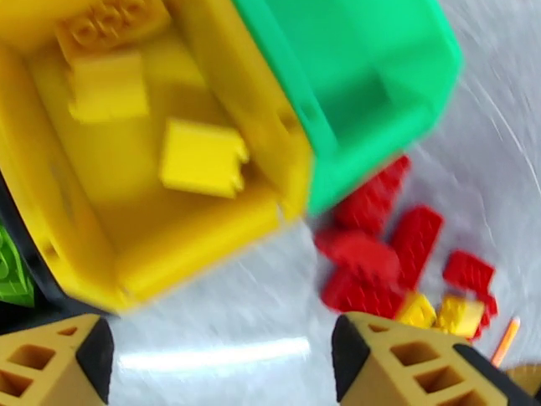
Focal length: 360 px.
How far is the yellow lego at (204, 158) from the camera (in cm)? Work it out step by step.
Physical size ≈ 4.1 cm
Edges: (163, 152), (240, 164)
Size in pixels = sqrt((240 - 163)^2 + (164 - 152)^2) = 78 px
Depth = focal length * physical size / size in pixels = 360 * 4.1 / 78 = 18.9 cm
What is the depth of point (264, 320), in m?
0.23
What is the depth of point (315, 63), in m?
0.23
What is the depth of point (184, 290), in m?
0.22
